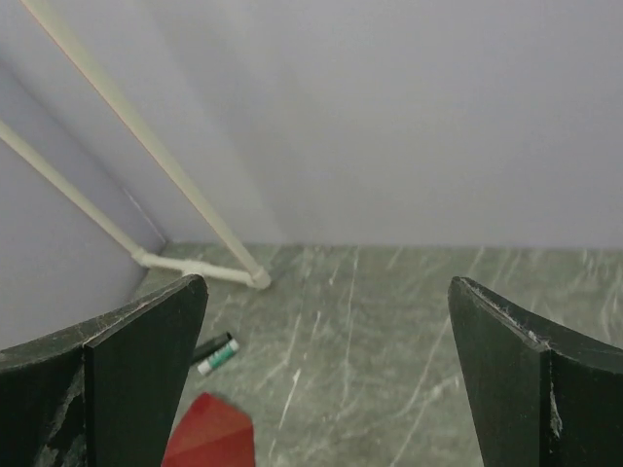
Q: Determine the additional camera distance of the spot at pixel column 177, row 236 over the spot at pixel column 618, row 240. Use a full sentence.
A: Along the viewing axis, the spot at pixel column 177, row 236 lies beyond the spot at pixel column 618, row 240 by 0.491 m.
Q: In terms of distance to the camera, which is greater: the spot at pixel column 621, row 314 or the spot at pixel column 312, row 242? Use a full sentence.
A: Of the spot at pixel column 621, row 314 and the spot at pixel column 312, row 242, the more remote from the camera is the spot at pixel column 312, row 242.
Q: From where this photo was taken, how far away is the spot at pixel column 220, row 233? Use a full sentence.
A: By my estimate, the spot at pixel column 220, row 233 is 0.762 m from the camera.
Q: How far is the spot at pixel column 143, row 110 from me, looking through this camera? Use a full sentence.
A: The spot at pixel column 143, row 110 appears at a camera distance of 0.801 m.
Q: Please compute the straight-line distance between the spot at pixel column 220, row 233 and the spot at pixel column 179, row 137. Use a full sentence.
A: distance from the spot at pixel column 220, row 233 to the spot at pixel column 179, row 137 is roughly 0.213 m
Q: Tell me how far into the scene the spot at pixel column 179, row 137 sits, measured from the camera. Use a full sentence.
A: In this image, the depth of the spot at pixel column 179, row 137 is roughly 0.822 m.
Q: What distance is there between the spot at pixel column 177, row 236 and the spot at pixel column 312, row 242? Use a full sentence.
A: From the spot at pixel column 177, row 236 to the spot at pixel column 312, row 242 it is 0.401 m.
